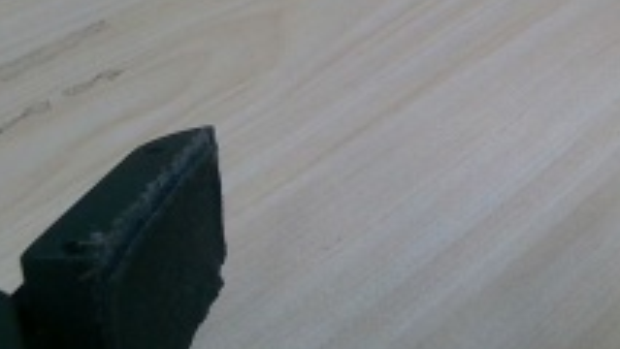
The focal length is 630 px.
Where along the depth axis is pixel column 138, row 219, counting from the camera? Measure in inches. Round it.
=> 3 in
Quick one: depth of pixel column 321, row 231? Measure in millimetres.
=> 176 mm
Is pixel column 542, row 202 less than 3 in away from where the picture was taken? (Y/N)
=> N
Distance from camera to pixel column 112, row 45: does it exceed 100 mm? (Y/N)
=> Y
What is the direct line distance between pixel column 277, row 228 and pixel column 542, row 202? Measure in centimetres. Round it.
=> 7 cm
